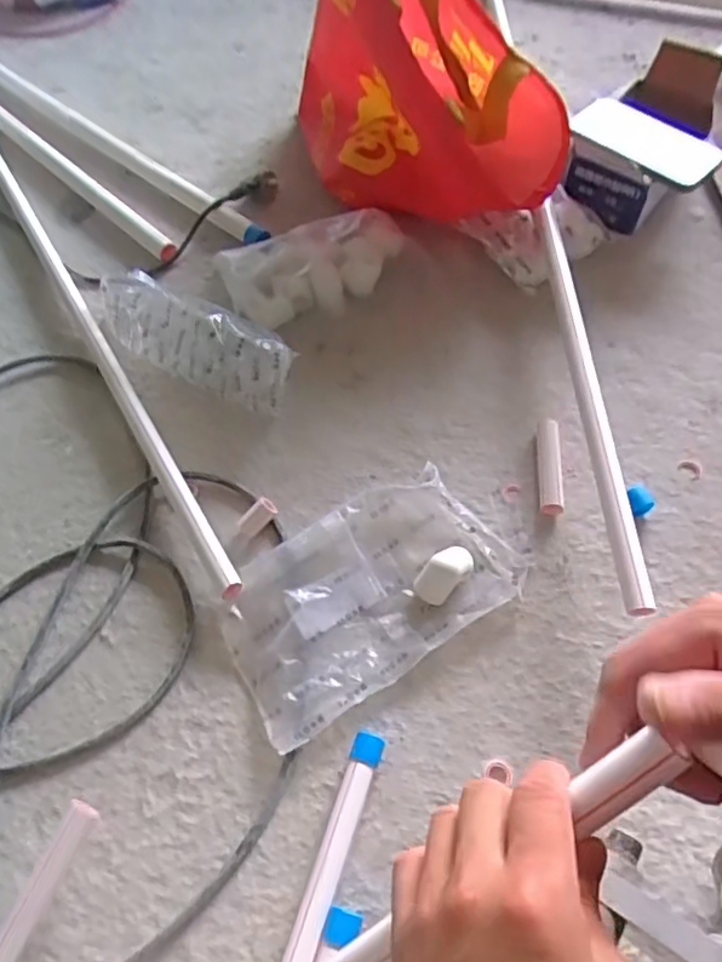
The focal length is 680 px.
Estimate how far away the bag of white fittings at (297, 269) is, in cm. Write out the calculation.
Edge pixels: (228, 296), (404, 237)
True size ≈ 20.4 cm
Apparent size = sqrt((404 - 228)^2 + (296 - 237)^2) = 186 px
Depth = focal length * true size / apparent size = 680 * 20.4 / 186 = 74.6 cm
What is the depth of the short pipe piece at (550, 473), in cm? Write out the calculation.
Edge pixels: (545, 418), (552, 516)
True size ≈ 8.8 cm
Apparent size = sqrt((552 - 545)^2 + (516 - 418)^2) = 98 px
Depth = focal length * true size / apparent size = 680 * 8.8 / 98 = 61.1 cm
